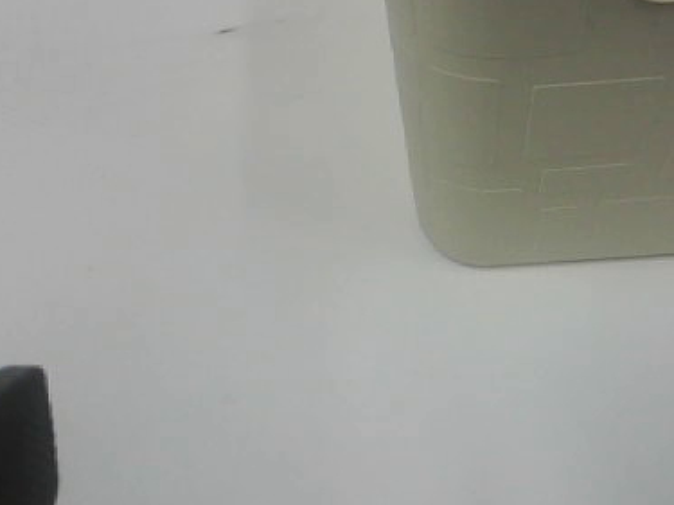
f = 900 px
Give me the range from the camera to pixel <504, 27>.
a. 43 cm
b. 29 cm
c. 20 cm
b.

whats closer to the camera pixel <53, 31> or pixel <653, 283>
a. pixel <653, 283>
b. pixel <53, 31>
a.

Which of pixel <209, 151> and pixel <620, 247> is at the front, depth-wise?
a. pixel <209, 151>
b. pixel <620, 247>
b.

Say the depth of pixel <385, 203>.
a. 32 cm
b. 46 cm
b.

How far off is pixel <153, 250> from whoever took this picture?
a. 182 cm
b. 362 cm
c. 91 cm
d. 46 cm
d.

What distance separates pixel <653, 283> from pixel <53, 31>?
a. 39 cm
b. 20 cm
a.

